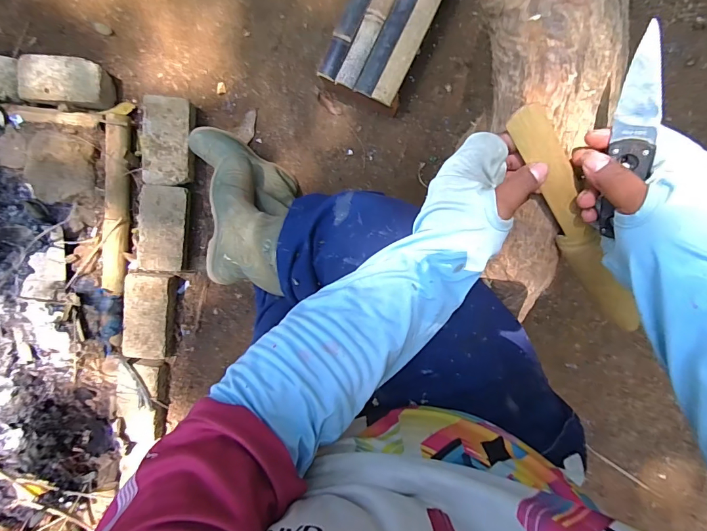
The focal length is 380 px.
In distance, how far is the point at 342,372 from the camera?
303mm

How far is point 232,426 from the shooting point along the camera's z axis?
0.878ft

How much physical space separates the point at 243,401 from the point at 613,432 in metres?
1.016

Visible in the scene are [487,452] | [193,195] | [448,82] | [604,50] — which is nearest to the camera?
[487,452]

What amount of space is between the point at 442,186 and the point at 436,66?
722 millimetres

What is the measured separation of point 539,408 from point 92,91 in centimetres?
116.0

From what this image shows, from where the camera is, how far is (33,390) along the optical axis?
1.109 metres

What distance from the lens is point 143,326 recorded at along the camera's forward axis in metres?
1.002

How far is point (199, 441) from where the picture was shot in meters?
0.258

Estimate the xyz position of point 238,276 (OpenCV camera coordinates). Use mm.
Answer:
(-226, 21, 755)

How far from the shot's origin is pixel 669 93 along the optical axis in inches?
32.60

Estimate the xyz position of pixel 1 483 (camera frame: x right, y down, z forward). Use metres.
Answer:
(-1.079, 0.667, 1.177)

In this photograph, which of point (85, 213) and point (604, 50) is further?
point (85, 213)

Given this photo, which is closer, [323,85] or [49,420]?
[323,85]

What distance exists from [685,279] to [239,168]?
2.401 ft

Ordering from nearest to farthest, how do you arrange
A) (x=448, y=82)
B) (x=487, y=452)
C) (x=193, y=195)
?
(x=487, y=452) < (x=448, y=82) < (x=193, y=195)

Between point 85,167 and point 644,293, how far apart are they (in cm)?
112.3

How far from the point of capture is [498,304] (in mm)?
411

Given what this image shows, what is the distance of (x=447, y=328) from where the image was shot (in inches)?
14.77

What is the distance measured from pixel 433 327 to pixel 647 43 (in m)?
0.262

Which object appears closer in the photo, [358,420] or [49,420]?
[358,420]

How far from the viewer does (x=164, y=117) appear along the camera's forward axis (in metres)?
0.940

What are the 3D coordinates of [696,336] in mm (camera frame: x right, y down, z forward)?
(238, 49, 269)
